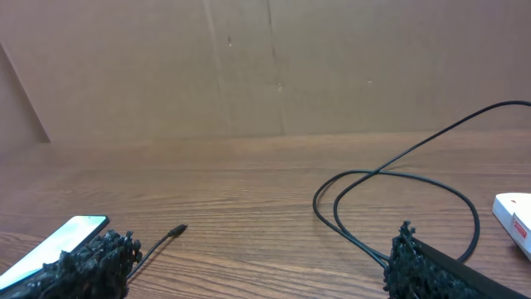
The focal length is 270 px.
Question: Suppose you drive the end effector forward by 10 cm. Would you still come up short of the phone at x=81, y=227?
A. Yes
B. No
Answer: A.

Question: left or right of the jaws: the phone at x=81, y=227
A. left
B. right
Answer: A.

